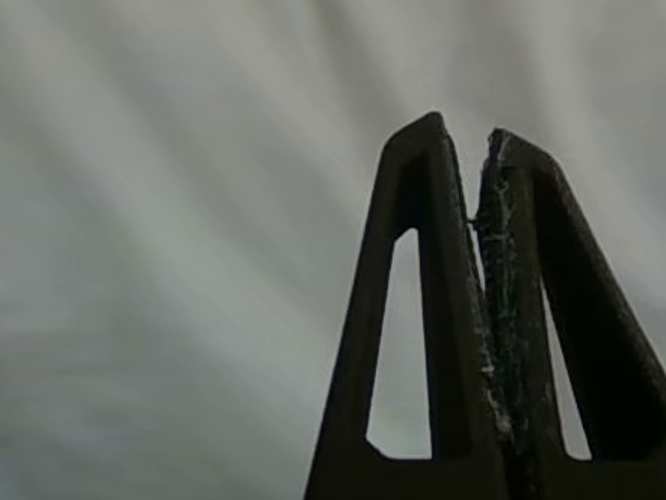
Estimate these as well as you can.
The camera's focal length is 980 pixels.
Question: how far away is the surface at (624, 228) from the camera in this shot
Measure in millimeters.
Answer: 344

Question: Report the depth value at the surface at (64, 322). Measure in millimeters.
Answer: 362

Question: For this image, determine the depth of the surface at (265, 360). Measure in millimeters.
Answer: 351

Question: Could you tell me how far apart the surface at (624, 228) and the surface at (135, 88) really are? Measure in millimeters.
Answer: 189

